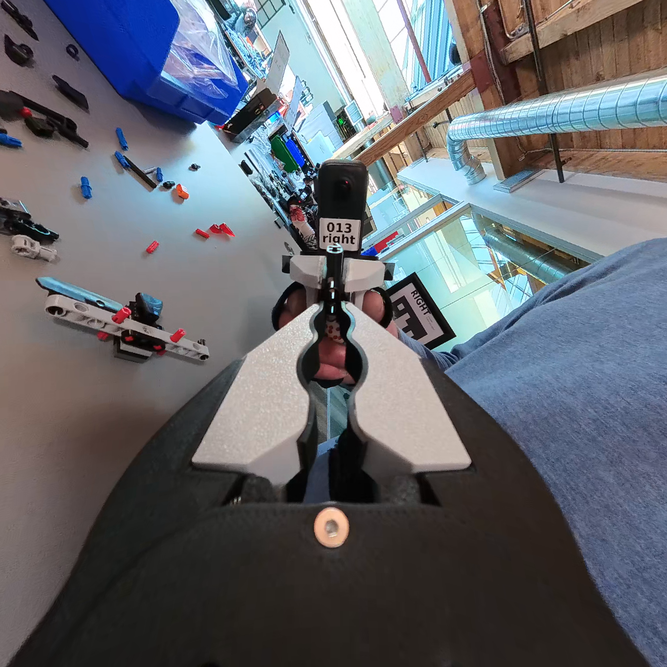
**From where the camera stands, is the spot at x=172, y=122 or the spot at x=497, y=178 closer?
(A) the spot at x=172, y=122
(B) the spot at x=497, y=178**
(A)

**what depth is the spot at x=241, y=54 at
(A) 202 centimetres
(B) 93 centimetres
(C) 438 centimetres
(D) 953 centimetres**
(C)

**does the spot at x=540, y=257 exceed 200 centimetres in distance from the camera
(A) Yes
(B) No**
(A)

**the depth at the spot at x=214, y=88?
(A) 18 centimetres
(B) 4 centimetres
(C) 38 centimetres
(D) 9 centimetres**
(C)

